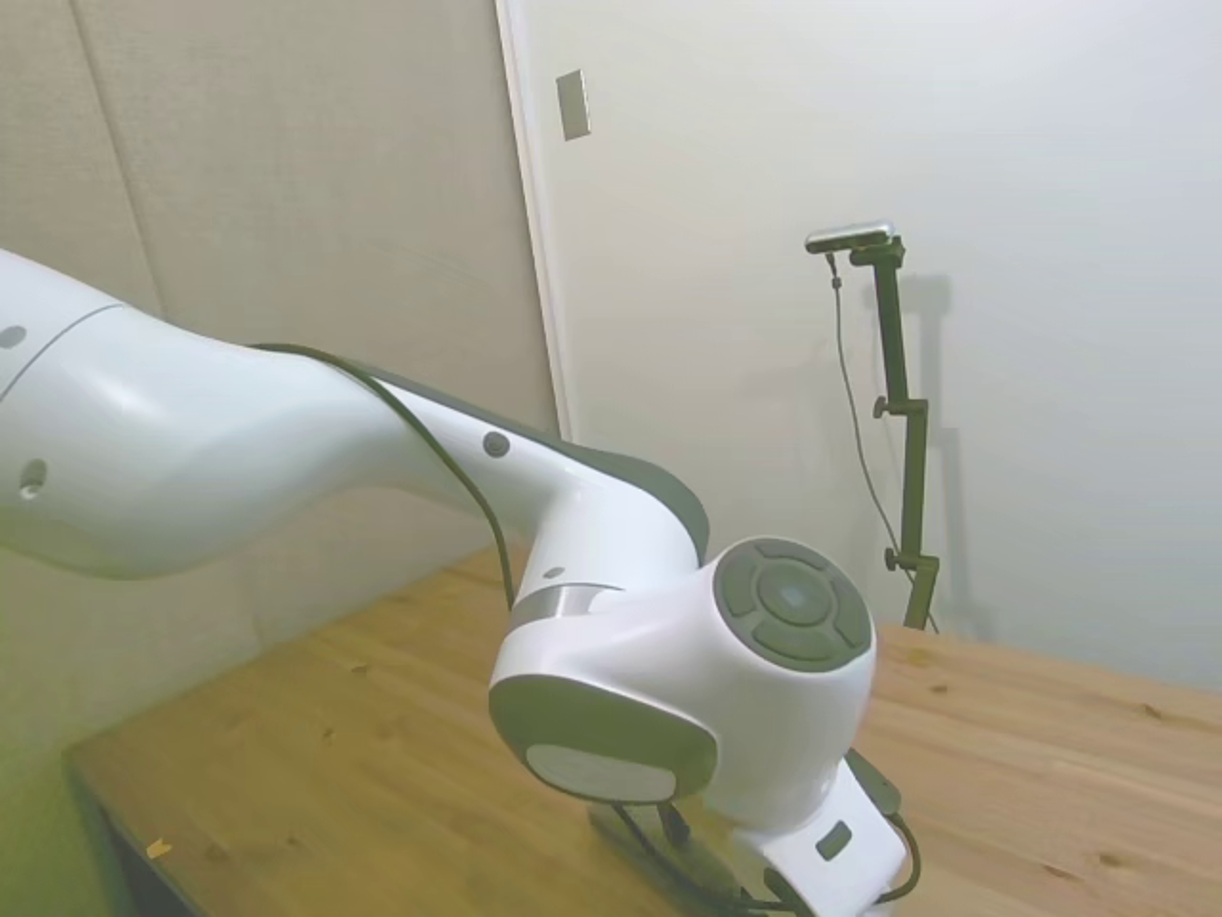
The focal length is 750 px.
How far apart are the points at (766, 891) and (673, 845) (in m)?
0.134
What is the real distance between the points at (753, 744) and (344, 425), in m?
0.233
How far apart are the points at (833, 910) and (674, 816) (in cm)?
17.5
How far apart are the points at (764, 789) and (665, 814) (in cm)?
21.4
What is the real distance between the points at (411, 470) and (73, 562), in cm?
15.2
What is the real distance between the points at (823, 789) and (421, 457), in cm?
26.3
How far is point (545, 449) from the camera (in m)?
0.413
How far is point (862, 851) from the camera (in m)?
0.382
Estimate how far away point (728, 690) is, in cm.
31.1
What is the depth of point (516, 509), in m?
0.422
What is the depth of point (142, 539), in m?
0.289
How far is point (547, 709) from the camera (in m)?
0.326
